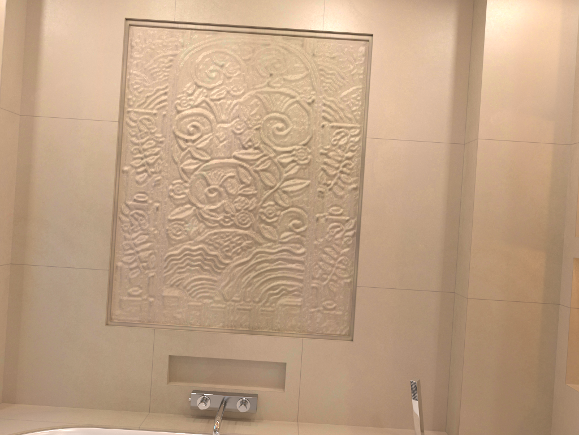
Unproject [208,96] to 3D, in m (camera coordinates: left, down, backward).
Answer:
(0.35, -0.53, -2.19)

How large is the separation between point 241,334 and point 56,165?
1081mm

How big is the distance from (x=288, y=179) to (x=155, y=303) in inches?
31.1

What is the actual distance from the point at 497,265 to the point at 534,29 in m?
0.95

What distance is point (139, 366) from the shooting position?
216cm

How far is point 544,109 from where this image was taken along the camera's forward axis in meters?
2.01

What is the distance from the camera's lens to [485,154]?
79.0 inches

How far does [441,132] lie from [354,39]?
55cm

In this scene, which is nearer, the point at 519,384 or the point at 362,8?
the point at 519,384

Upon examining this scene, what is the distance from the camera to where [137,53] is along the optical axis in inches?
86.0

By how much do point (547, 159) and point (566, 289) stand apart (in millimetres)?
519

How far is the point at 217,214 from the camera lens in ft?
7.19

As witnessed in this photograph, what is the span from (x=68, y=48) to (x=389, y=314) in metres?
1.79

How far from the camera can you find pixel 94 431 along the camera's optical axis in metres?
2.00

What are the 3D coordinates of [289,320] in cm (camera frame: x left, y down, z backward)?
(0, 45, -219)

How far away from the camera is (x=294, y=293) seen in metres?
2.19

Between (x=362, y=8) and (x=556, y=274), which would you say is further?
(x=362, y=8)

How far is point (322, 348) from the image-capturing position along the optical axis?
2159 mm

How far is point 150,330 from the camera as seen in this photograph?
7.08 ft

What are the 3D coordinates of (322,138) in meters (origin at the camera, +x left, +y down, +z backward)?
(-0.14, -0.34, -2.18)
